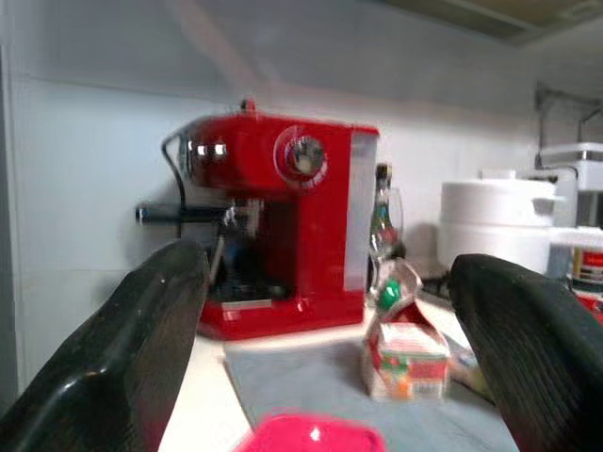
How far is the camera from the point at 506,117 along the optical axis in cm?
94.5

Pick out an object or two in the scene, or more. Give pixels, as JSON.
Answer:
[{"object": "red coffee machine", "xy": [274, 236]}]

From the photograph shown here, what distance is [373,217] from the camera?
2.301ft

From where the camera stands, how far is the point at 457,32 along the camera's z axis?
0.864m

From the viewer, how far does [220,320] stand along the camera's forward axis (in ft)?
1.494

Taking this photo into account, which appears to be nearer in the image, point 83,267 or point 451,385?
point 451,385

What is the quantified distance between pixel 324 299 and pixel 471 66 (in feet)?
2.308

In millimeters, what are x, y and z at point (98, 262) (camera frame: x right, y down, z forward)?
(-324, 57, 590)

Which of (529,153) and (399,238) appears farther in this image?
(529,153)

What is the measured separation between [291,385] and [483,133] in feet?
2.649

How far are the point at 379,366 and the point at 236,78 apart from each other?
534mm

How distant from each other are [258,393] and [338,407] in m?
0.073

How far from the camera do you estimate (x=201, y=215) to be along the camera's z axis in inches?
20.74

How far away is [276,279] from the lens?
1.774 ft

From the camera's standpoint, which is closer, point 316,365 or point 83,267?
point 316,365

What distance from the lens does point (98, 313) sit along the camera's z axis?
0.066 metres

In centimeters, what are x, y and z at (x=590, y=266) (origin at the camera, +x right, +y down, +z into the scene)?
(57.9, 8.4, 77.0)

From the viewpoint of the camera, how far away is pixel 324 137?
487mm
